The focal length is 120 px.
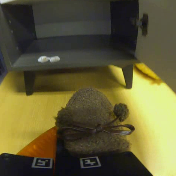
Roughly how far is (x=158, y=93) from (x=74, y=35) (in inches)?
15.49

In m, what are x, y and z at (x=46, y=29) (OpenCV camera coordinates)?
(-0.162, -0.267, 0.416)

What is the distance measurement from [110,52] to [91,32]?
0.217 m

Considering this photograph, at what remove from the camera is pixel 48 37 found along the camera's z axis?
426 millimetres

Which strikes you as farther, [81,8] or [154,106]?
[81,8]

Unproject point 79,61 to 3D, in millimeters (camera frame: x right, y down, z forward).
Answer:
(-18, -67, 266)

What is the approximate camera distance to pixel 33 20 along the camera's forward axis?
0.366 metres

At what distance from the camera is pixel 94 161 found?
7.0cm

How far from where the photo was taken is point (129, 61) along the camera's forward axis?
0.291 meters

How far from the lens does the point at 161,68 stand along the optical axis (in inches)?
8.75

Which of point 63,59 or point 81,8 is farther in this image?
point 81,8

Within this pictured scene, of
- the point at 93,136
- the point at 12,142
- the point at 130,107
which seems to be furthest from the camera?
the point at 130,107

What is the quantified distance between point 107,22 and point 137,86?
31.7 centimetres

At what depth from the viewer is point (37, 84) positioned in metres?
0.380

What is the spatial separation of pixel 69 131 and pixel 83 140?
1.8 centimetres

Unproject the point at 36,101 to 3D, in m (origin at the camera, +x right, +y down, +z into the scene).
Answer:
(-0.140, 0.046, 0.321)

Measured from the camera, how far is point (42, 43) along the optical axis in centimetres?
36.5

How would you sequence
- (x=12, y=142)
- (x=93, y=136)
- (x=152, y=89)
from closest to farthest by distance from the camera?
(x=93, y=136) → (x=12, y=142) → (x=152, y=89)

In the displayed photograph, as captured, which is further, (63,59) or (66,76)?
(66,76)

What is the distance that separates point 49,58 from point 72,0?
1.000 feet

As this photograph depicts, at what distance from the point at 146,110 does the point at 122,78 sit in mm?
157

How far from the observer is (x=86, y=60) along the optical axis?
27.1cm

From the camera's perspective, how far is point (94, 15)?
1.350ft
